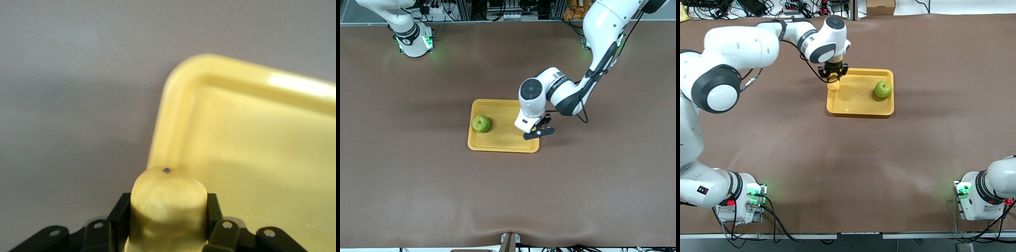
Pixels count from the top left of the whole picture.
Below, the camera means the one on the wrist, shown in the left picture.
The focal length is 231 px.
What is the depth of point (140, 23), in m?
0.21
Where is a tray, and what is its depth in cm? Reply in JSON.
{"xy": [276, 156], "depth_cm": 21.5}
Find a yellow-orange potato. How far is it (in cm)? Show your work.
Pixel: (167, 194)
Edges: (130, 217), (205, 218)
Apparent span = sqrt((205 - 130)^2 + (218 - 217)^2) = 75 px
Physical span ≈ 4.4 cm
Depth = focal length * physical span / apparent span = 231 * 4.4 / 75 = 13.6 cm
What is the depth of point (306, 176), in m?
0.21
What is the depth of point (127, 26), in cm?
21.0
